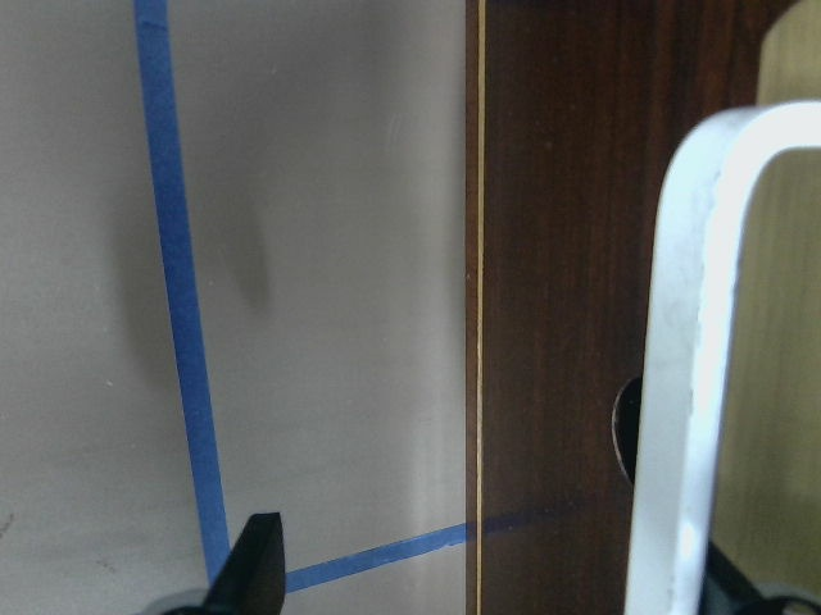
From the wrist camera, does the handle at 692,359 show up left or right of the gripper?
Right
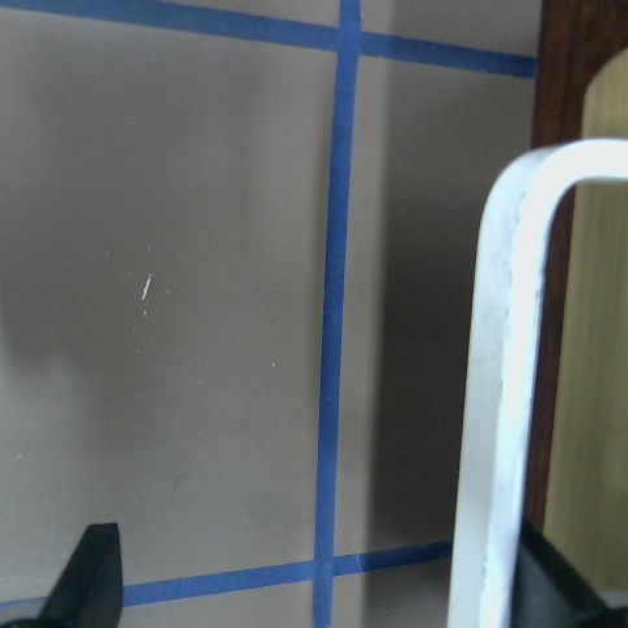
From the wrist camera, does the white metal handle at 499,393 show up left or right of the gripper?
Right
